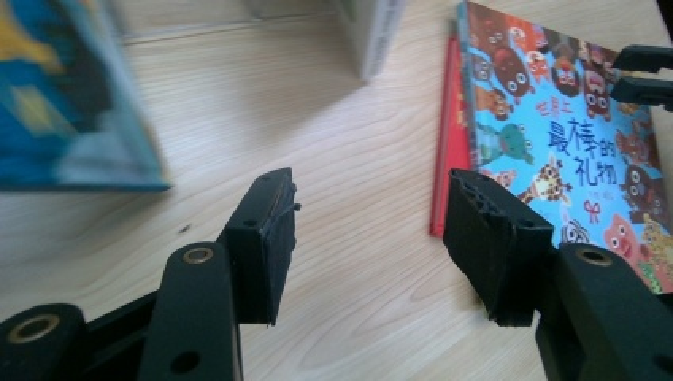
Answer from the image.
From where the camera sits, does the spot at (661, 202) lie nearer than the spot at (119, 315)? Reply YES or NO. NO.
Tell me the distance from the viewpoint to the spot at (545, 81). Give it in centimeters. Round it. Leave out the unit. 31
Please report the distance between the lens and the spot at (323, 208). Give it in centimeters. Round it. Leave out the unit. 22
